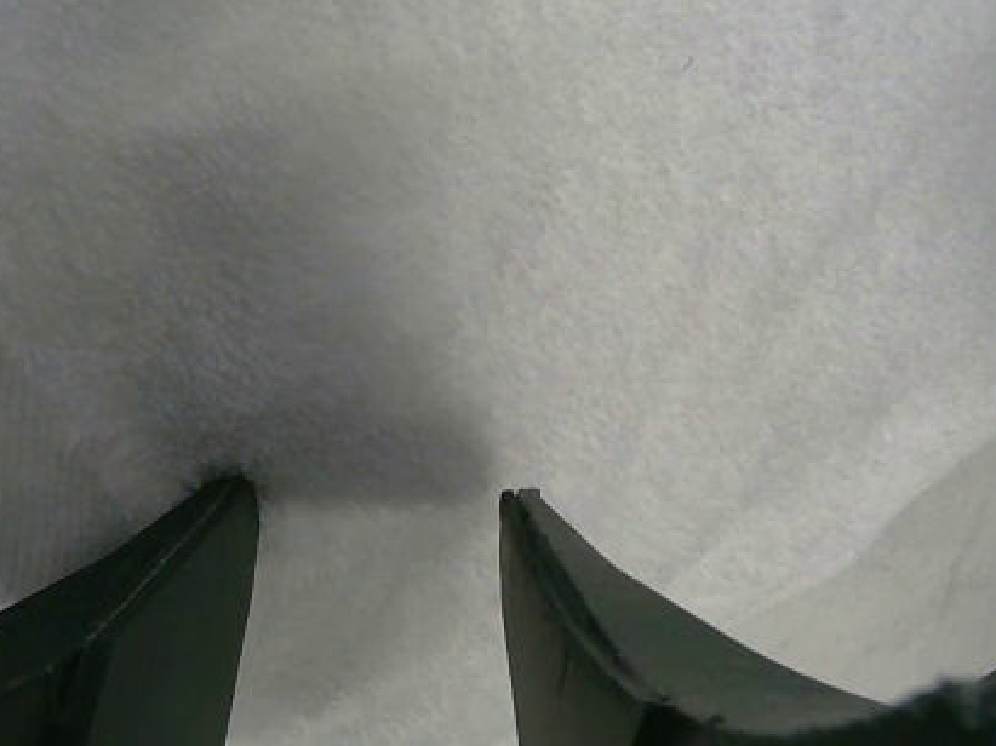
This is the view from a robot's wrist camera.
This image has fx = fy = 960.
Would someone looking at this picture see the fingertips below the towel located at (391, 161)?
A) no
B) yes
B
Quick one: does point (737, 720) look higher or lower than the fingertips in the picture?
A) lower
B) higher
A
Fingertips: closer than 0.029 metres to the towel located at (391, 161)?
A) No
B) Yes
A
